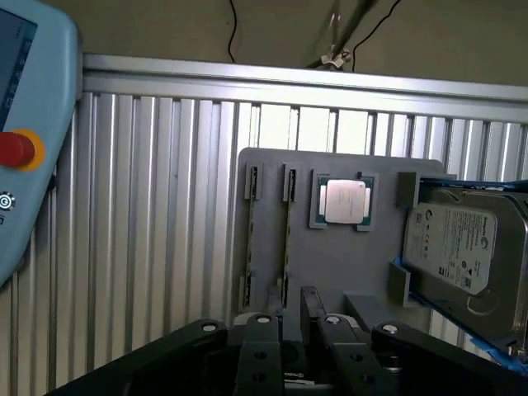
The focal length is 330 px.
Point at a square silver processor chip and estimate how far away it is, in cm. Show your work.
Location: (345, 194)
Opposite edges: (344, 180), (344, 223)
Apparent size = 223 - 180 = 43 px
Real size ≈ 4.2 cm
Distance from the camera = focal length × real size / apparent size = 330 × 4.2 / 43 = 32.2 cm
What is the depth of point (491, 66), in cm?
115.9
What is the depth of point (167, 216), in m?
0.335
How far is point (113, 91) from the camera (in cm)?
32.3
